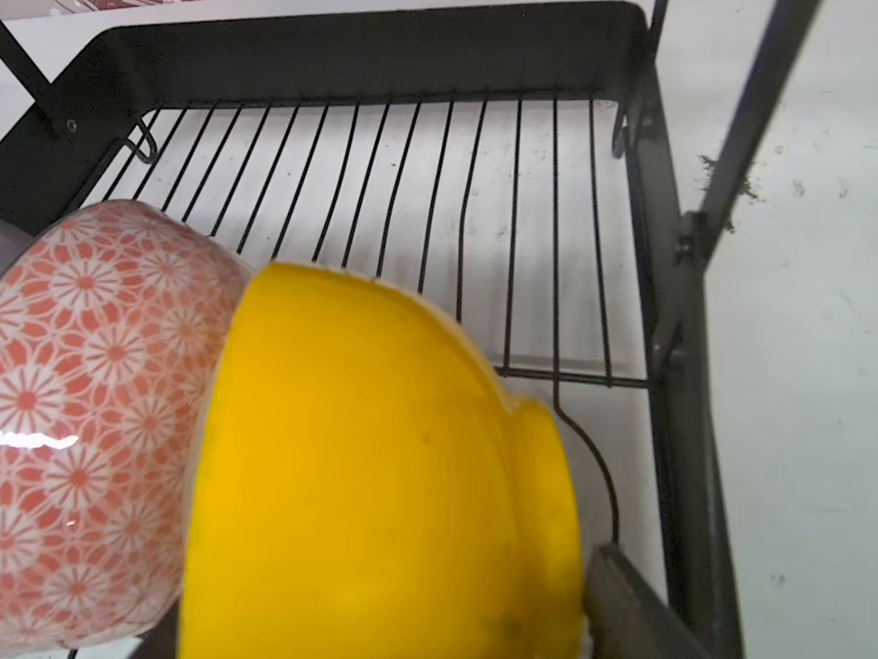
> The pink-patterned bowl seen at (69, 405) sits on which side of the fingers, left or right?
I'm going with left.
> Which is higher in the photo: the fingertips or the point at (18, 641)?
In the photo, the fingertips appear higher than the point at (18, 641).
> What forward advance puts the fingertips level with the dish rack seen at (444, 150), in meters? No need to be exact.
Close to 0.23 meters.
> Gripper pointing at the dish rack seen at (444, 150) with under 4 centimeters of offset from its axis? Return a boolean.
true
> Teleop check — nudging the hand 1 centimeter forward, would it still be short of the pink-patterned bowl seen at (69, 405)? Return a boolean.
true
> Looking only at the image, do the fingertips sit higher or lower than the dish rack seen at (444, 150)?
The fingertips are lower in the image.
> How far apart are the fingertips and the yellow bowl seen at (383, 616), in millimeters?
27 millimeters away.
